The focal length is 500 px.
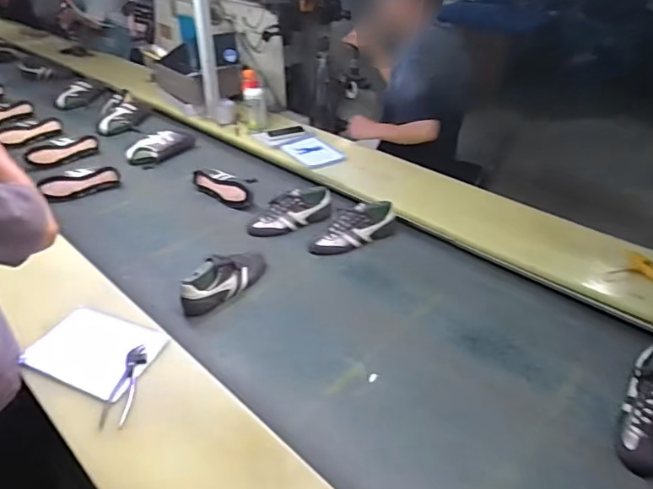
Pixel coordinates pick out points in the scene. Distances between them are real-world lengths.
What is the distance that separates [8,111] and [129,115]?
2.067 feet

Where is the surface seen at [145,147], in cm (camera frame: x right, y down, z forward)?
(-74.8, -40.2, 203.7)

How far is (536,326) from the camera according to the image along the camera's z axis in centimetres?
116.3

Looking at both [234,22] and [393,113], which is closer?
[393,113]

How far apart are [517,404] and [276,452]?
499 mm

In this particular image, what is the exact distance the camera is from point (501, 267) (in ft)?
4.493

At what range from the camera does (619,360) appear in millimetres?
1027

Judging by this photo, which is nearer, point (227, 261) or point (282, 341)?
point (282, 341)

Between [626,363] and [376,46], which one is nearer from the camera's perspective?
[626,363]

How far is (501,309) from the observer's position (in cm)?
122.7

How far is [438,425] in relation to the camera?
3.357 feet

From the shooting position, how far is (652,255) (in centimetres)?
128.7

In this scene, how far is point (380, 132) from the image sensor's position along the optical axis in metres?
2.138

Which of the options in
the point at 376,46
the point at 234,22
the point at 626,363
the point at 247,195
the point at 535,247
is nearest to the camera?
the point at 626,363

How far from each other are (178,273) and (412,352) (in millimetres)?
689

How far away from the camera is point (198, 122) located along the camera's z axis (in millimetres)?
2247

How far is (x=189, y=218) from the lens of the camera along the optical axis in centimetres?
169.1

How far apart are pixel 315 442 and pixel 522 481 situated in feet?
1.309

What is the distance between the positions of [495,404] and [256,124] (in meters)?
1.535

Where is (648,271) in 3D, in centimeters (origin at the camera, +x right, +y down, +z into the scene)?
(79.9, 6.8, 127.2)

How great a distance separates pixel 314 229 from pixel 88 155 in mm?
1170

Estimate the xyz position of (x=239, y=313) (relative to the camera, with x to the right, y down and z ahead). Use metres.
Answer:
(-0.221, 0.173, 1.246)

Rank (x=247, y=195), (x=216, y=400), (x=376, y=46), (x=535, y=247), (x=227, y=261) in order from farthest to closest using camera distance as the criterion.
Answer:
(x=376, y=46)
(x=247, y=195)
(x=535, y=247)
(x=227, y=261)
(x=216, y=400)
